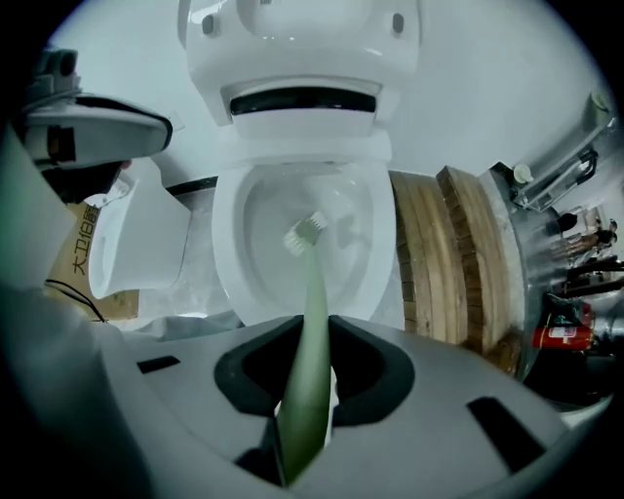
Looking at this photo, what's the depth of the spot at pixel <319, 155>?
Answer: It's about 29.3 centimetres away.
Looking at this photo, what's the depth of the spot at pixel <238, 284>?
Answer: It's about 24.0 centimetres away.
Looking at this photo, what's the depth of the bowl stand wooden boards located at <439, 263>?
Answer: It's about 57.6 centimetres away.
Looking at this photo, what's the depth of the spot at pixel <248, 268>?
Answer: It's about 26.7 centimetres away.
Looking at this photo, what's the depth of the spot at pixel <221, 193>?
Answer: It's about 28.5 centimetres away.
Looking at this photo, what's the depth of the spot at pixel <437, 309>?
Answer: It's about 52.1 centimetres away.
